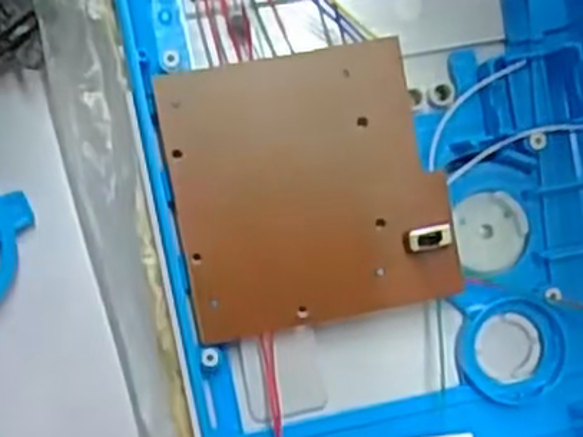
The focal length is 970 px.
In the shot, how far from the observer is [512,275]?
0.282 m

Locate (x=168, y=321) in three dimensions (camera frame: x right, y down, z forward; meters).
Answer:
(-0.033, 0.028, 0.261)

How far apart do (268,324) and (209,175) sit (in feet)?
0.143

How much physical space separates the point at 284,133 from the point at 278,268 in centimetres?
3.7

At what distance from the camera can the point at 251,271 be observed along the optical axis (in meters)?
0.264

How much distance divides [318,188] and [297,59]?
0.035 m

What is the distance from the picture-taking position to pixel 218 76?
0.263 meters

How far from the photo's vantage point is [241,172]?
10.40 inches

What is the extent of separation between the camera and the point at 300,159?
0.266 m

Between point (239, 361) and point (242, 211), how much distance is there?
0.043 metres

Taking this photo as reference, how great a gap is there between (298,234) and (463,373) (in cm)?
6.5

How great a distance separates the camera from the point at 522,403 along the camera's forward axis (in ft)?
0.916

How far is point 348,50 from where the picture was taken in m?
0.266

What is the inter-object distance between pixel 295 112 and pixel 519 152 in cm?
6.5

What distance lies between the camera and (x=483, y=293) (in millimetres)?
282

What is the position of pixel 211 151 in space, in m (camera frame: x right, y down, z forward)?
(-0.022, -0.018, 0.263)

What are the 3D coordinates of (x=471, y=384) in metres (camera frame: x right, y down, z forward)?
(0.053, 0.049, 0.279)

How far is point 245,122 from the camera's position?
264 millimetres
